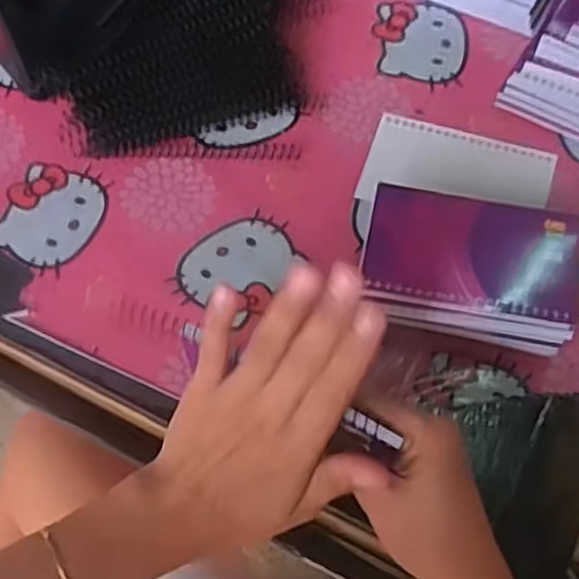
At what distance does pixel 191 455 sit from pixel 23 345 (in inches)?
7.10

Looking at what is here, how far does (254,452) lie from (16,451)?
26.3cm

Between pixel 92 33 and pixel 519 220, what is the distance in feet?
1.08

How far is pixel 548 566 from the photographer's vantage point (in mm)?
394

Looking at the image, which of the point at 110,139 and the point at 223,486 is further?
the point at 110,139

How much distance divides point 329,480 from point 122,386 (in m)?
0.17

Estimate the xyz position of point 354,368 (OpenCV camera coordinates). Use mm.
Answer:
(31, 39, 332)

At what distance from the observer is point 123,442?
1.552 feet

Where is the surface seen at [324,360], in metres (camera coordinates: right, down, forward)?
(0.017, 0.036, 0.336)

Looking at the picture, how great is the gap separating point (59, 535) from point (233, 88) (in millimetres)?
353

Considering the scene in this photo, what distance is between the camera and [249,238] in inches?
19.85

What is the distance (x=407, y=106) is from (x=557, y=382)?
241 millimetres

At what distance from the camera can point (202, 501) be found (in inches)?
13.93

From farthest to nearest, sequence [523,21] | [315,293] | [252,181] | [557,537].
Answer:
[523,21] > [252,181] > [557,537] > [315,293]

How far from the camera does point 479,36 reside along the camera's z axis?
598mm

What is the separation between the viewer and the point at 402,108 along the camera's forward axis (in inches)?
22.11

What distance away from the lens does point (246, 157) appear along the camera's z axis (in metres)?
0.54

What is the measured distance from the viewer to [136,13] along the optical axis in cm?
55.6

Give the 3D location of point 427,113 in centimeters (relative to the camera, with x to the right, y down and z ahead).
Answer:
(10.4, -12.7, 55.8)

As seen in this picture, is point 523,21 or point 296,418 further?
point 523,21

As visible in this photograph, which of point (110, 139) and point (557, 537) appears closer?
point (557, 537)

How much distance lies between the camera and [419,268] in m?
0.44

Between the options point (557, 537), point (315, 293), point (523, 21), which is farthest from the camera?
point (523, 21)
